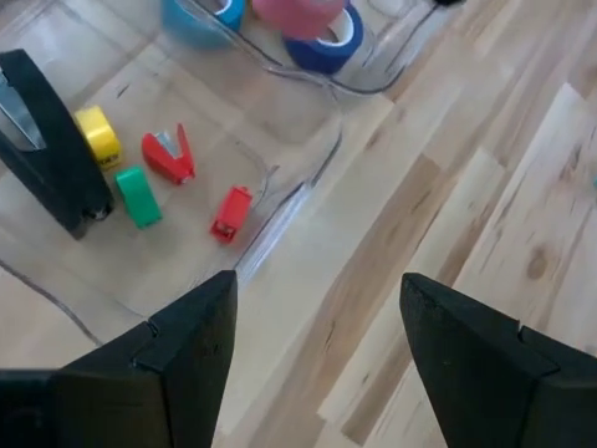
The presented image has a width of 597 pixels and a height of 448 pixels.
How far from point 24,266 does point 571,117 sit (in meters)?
0.525

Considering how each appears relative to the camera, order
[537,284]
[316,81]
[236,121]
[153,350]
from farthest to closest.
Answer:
[537,284] → [316,81] → [236,121] → [153,350]

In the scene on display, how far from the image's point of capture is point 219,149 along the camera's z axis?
30.8 cm

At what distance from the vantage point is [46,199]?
23.1 centimetres

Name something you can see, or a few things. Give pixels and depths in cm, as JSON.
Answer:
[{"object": "black stapler", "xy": [31, 132], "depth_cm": 24.2}]

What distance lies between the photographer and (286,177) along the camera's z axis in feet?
1.053

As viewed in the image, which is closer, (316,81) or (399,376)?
(399,376)

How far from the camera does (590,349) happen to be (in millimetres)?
382

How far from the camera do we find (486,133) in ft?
1.300

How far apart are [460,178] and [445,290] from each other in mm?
309

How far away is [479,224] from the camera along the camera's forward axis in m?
0.371

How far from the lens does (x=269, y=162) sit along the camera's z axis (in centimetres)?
31.9

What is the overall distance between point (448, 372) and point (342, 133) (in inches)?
11.14

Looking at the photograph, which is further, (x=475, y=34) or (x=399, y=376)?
(x=475, y=34)

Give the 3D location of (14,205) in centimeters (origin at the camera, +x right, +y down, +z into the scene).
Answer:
(-18.6, -1.2, 25.6)

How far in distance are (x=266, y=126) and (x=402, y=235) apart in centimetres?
14.5

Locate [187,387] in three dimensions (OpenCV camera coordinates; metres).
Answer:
(-0.019, 0.028, 0.068)

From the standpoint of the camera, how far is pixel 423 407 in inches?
12.55
